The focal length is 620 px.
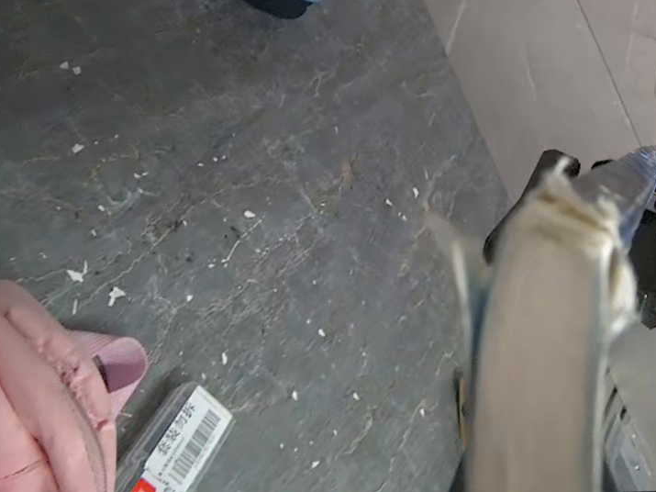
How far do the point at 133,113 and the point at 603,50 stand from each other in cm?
53.9

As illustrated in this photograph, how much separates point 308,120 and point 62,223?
22.1 centimetres

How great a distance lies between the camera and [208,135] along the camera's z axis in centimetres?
52.0

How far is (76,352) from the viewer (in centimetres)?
35.9

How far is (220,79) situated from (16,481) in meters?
0.30

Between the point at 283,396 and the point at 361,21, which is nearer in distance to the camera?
the point at 283,396

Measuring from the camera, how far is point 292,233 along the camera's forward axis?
547 mm

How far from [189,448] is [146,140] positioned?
19.2cm

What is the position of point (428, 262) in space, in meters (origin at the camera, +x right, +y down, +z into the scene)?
(0.104, 0.016, 0.652)

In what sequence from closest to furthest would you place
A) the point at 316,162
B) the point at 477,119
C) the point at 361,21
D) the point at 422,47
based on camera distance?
the point at 316,162
the point at 361,21
the point at 422,47
the point at 477,119

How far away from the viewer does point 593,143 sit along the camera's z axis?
761 millimetres

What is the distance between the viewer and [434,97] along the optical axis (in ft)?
2.45

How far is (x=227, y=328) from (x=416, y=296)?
0.20m

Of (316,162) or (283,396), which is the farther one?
(316,162)

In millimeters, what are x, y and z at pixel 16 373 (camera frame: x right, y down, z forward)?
(-122, 45, 332)

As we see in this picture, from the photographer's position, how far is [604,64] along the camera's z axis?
0.72m

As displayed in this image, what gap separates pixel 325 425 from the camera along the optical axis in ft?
1.71

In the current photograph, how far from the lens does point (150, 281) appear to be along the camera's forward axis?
18.35 inches

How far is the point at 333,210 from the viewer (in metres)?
0.58

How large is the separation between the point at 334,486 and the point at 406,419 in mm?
90

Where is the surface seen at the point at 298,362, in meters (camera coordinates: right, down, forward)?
(-0.015, 0.078, 0.520)

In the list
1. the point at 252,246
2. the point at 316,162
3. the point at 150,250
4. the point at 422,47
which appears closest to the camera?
the point at 150,250
